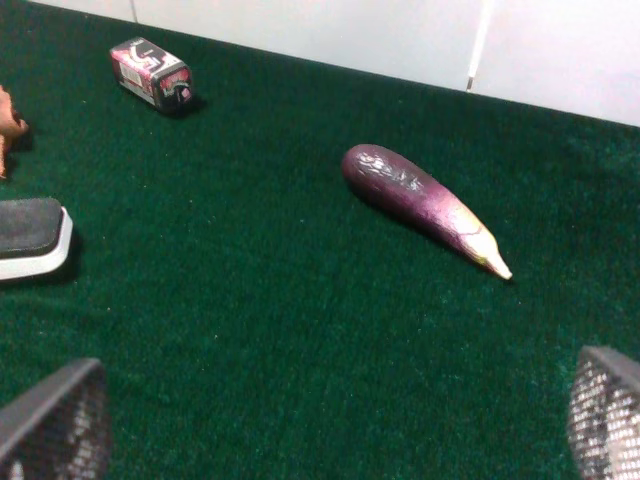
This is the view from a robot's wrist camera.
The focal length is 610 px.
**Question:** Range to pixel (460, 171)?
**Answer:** Close to 57.3 cm.

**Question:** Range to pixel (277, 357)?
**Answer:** Close to 43.1 cm.

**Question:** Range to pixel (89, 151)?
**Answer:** Close to 57.3 cm.

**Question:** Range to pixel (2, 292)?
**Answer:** Close to 46.1 cm.

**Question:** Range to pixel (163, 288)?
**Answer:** Close to 46.9 cm.

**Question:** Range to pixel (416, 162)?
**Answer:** Close to 58.0 cm.

